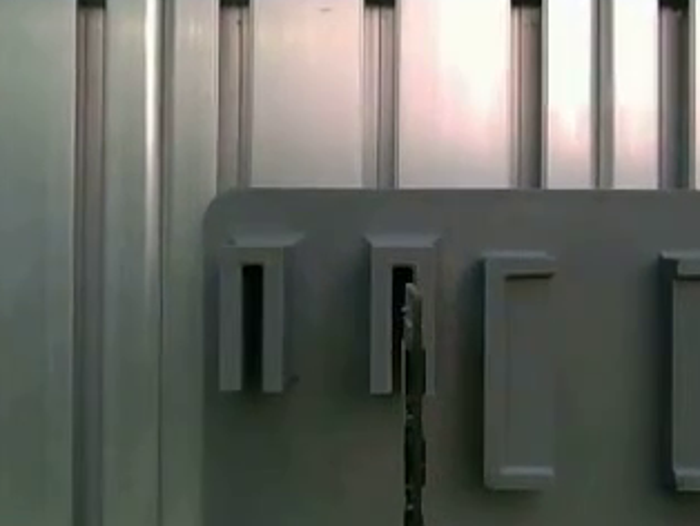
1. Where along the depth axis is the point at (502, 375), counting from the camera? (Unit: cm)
22.0 centimetres
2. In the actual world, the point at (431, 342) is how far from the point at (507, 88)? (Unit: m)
0.071 metres
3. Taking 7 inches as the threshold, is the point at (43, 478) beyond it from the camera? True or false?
true
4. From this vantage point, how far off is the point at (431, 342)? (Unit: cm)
22.7 centimetres
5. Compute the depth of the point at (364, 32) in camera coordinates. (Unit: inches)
9.3 inches
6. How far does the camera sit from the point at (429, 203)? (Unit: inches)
9.1 inches
